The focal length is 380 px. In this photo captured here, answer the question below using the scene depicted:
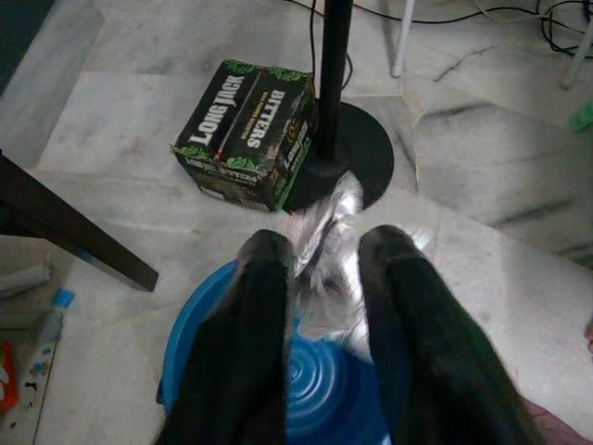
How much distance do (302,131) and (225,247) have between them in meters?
0.26

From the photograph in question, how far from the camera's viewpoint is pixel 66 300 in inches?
26.93

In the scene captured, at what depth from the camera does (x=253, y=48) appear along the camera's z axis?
0.91m

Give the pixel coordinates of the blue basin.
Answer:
[325, 395]

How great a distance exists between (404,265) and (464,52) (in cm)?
99.5

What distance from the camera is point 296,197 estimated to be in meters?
0.74

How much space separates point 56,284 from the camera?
0.70 metres

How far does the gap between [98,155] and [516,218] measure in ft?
2.88

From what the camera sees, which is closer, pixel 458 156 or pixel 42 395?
pixel 42 395

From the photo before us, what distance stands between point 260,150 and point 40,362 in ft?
1.71

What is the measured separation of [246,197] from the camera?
0.70 m

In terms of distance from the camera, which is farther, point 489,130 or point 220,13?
point 220,13

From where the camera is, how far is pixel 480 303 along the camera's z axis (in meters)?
0.67

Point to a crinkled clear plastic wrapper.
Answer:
[325,243]

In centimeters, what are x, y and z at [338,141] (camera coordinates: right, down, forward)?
(8.9, -16.6, 78.2)

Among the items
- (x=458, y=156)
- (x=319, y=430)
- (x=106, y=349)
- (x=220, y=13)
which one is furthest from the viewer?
(x=220, y=13)

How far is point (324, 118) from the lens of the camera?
0.66 metres

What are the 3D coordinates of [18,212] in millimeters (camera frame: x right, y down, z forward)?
(-273, -9, 371)

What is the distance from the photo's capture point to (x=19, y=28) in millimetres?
898
